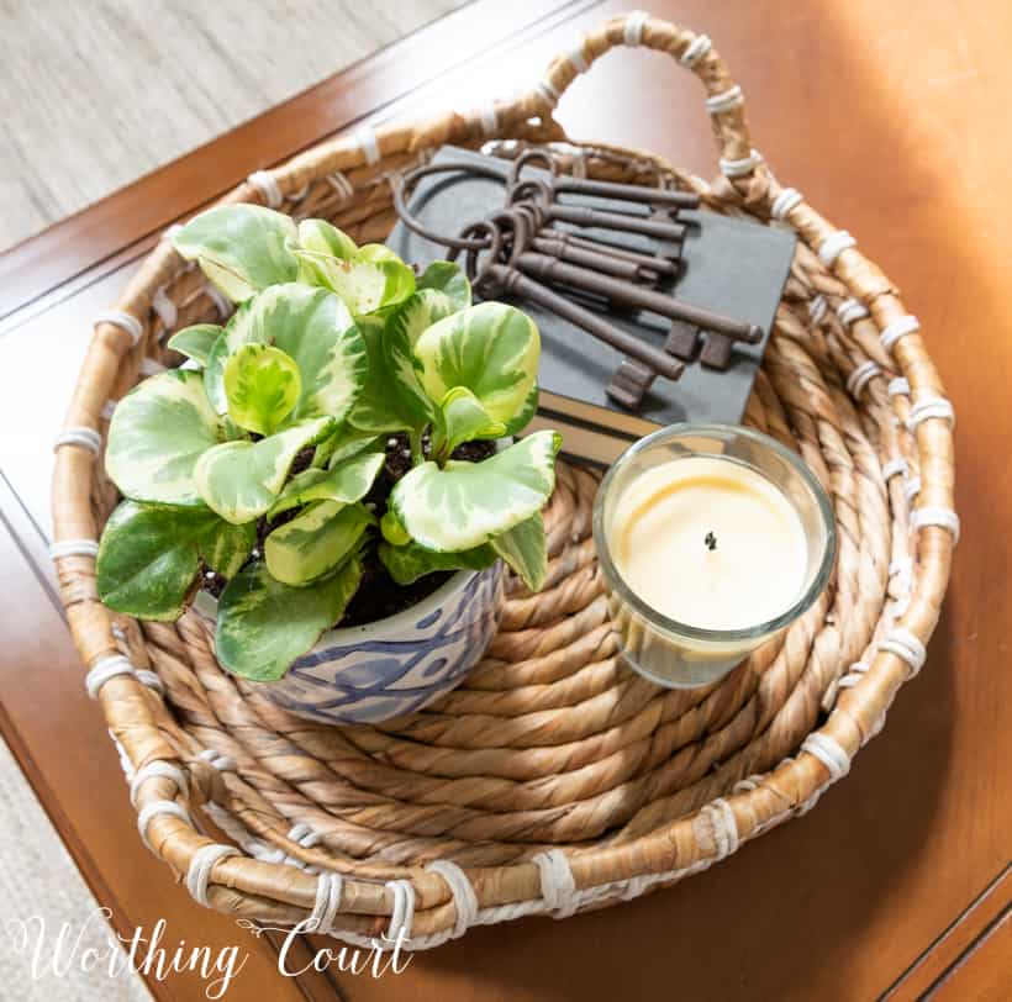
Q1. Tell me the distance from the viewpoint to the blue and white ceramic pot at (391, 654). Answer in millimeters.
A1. The depth is 605 mm.

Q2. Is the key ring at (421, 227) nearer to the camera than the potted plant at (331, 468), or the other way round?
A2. It's the potted plant.

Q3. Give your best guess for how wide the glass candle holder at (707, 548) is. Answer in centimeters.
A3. Looks like 10.6 cm.

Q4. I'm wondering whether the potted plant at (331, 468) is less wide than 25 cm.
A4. yes

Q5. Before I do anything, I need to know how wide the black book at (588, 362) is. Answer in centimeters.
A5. About 12.8 cm, judging by the image.

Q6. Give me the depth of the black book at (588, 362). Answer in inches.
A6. Depth: 28.1 in.

